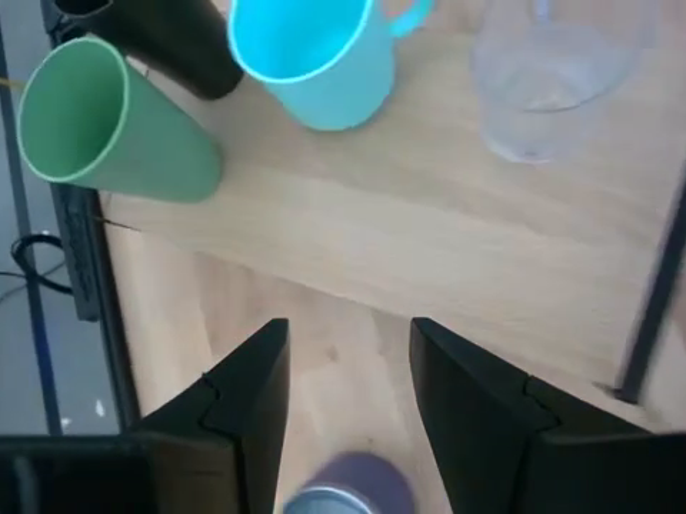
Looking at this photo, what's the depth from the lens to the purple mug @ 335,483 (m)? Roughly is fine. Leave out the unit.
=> 0.37
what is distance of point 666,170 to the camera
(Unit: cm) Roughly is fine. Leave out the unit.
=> 27
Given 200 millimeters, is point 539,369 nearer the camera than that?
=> No.
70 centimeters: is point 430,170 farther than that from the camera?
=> No.
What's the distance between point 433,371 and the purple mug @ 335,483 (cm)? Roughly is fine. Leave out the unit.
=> 32
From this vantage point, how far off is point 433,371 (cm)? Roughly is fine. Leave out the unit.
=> 9
